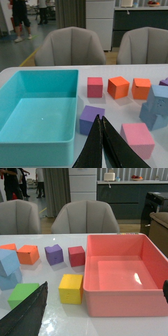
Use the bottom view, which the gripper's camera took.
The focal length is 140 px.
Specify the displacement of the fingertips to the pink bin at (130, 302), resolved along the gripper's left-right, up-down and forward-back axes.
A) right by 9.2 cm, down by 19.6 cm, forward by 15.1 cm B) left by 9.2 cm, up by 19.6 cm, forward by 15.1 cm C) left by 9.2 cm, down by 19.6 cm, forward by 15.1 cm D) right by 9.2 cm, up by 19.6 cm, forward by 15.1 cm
A) right by 9.2 cm, down by 19.6 cm, forward by 15.1 cm
